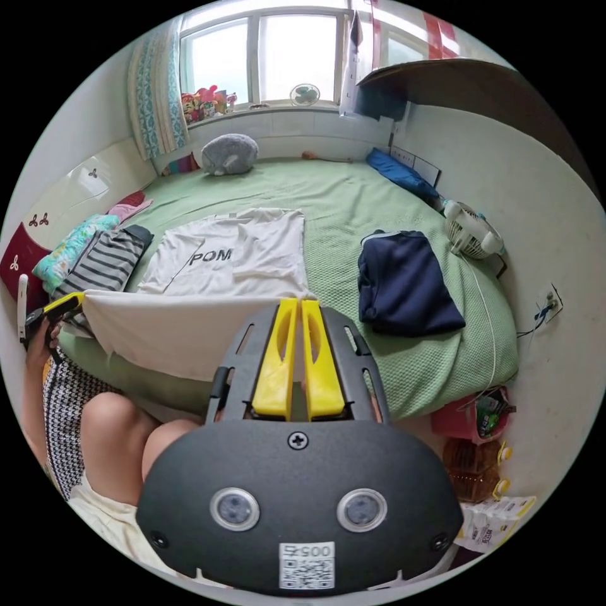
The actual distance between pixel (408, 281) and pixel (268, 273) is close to 35.3 centimeters.
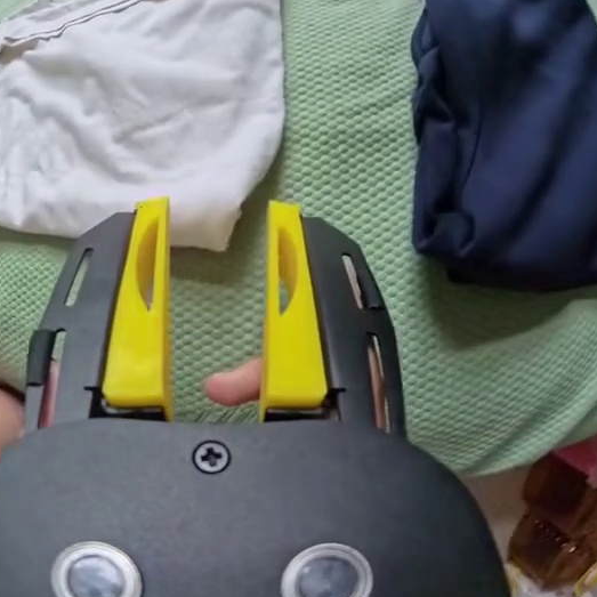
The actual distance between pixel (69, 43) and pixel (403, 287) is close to 47.3 centimeters.
